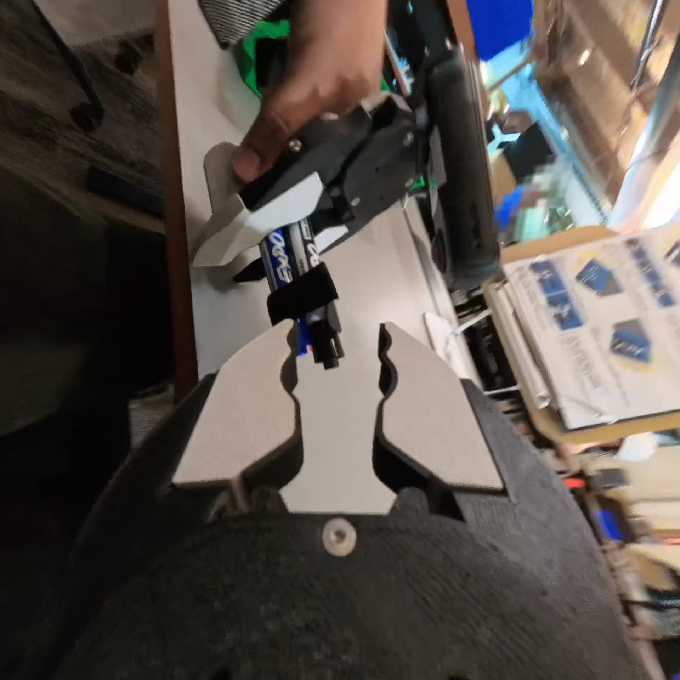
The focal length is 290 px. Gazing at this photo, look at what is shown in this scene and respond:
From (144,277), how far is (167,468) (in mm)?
251

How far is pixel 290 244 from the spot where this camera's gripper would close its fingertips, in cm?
6.6

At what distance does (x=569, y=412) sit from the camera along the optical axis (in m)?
0.427

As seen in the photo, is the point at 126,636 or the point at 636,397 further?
the point at 636,397

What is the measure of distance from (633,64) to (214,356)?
6.809 m

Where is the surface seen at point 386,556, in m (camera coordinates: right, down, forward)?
(0.008, 0.036, 0.048)

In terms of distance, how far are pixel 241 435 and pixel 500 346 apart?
247.6 cm

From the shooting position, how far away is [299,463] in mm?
77

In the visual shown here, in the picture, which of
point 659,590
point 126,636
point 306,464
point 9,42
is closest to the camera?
point 126,636

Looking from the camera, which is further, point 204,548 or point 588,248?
point 588,248

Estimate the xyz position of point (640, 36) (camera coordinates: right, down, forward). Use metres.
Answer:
(3.983, -4.020, 3.781)

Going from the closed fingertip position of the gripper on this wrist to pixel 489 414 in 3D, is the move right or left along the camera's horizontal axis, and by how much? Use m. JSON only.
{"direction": "right", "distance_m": 0.043}

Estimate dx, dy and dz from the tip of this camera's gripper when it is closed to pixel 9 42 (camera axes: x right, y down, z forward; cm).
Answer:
(-90.2, -80.6, 63.4)

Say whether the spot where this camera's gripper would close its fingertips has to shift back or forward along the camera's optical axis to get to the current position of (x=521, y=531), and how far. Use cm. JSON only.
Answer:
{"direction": "back", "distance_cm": 9.0}

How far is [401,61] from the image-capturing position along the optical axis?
1877mm

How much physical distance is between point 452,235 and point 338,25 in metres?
0.116

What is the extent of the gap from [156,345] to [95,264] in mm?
83

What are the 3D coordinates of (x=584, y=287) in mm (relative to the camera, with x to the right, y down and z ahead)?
(398, -86, 465)

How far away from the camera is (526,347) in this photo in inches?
18.37

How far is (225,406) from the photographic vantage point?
8.2 cm

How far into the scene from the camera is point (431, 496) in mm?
65

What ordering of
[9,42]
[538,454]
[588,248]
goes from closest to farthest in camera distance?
[538,454] → [588,248] → [9,42]

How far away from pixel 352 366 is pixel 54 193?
288mm

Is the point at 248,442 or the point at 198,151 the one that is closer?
the point at 248,442

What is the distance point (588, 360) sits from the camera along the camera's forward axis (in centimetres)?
43.8

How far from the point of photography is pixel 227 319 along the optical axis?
20.4cm

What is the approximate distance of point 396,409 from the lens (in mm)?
82
